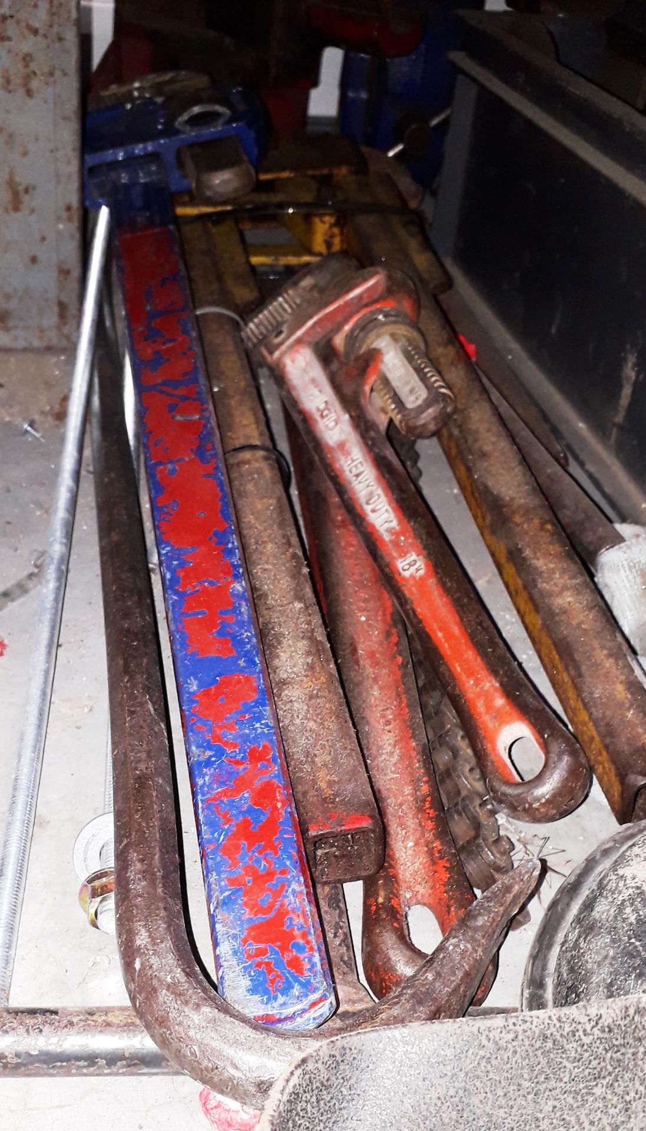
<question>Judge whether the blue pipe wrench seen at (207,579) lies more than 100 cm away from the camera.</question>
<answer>No</answer>
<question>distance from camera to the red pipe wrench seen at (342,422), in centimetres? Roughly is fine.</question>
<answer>About 83 cm</answer>
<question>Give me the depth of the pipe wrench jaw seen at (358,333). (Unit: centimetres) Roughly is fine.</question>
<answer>About 85 cm</answer>
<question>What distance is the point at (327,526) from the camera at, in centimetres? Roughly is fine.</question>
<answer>About 83 cm</answer>
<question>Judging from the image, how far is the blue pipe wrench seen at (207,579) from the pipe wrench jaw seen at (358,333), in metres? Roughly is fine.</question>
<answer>About 0.21 m</answer>
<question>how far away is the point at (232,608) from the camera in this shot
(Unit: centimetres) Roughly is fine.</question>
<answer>About 73 cm</answer>
